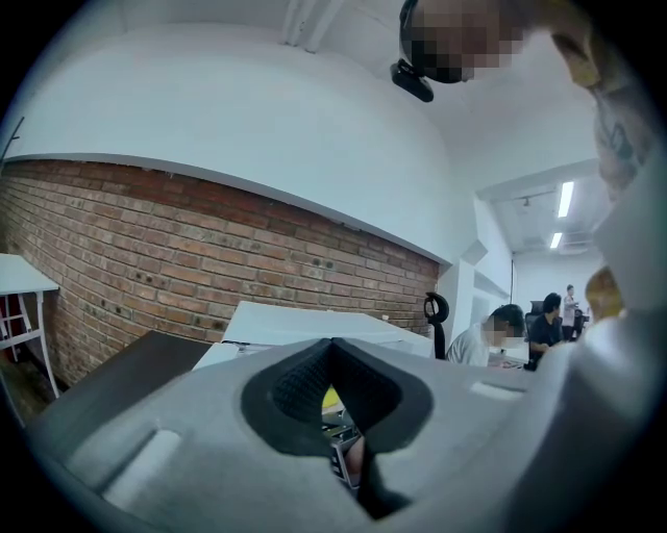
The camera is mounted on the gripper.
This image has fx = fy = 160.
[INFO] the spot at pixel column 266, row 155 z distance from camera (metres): 0.536
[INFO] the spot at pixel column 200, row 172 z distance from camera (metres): 0.447
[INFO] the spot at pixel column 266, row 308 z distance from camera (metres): 0.404
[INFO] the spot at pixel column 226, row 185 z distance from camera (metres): 0.574
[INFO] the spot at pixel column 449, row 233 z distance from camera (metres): 1.139
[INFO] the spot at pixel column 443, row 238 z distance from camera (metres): 1.078
